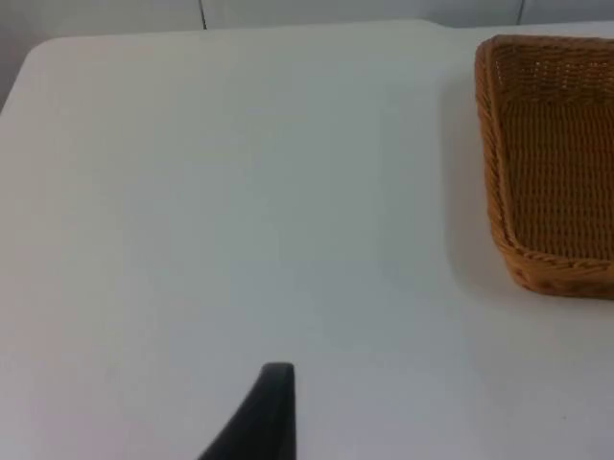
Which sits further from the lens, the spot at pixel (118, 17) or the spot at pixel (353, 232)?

spot at pixel (118, 17)

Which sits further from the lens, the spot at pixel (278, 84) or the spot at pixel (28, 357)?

spot at pixel (278, 84)

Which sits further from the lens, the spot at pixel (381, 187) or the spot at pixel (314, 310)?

spot at pixel (381, 187)

